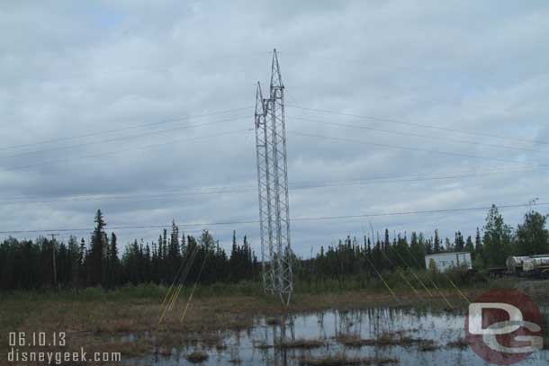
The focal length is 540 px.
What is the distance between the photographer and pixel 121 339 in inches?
808

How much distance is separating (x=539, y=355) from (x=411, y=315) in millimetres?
11918

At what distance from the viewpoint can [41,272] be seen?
6412cm

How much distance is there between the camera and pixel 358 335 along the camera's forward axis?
1984cm

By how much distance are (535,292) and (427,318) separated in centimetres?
1168

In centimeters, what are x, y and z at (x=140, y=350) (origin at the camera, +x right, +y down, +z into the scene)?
(-436, 546, 1766)

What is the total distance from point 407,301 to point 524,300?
32.7 feet

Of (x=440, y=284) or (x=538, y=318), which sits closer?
(x=538, y=318)

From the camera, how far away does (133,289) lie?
158 ft

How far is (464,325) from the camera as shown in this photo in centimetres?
2195

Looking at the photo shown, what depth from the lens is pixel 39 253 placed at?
69.4 metres

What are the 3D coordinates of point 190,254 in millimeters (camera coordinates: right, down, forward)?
(-10257, 8666, 65938)

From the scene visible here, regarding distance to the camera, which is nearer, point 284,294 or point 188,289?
point 284,294

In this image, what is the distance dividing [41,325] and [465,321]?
18.5 meters

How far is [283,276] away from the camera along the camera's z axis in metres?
33.2

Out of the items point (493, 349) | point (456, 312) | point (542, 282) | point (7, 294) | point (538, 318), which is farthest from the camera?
point (7, 294)

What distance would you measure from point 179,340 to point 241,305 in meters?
14.3

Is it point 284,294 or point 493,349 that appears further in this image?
point 284,294

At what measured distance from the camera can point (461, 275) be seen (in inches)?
1688

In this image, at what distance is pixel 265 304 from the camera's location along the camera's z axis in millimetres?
34031

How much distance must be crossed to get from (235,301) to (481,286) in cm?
1848

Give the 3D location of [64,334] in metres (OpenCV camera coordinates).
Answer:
(-8.29, 5.96, 21.33)

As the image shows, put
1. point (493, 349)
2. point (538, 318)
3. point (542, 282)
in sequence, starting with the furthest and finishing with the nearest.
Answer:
point (542, 282) → point (538, 318) → point (493, 349)
